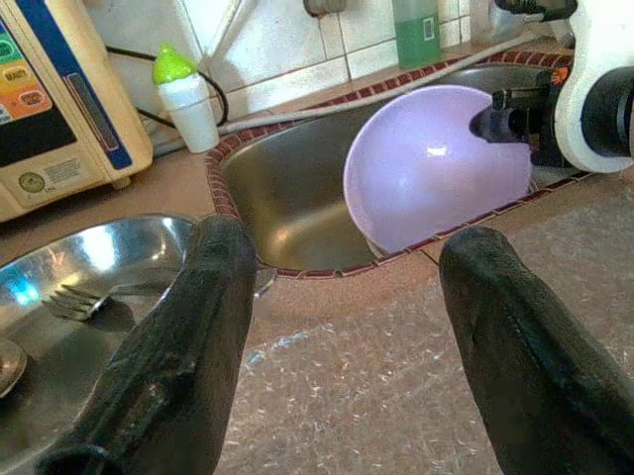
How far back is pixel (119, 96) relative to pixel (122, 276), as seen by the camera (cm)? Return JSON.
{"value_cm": 10.0}

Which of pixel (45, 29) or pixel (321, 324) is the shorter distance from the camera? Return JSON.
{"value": "pixel (321, 324)"}

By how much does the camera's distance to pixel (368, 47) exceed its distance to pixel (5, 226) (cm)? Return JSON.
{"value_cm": 18.4}

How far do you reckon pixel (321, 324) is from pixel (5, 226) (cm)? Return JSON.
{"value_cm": 38.5}

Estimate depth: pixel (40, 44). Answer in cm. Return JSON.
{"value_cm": 32.3}

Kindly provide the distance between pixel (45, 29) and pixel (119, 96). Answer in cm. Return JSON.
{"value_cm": 7.2}

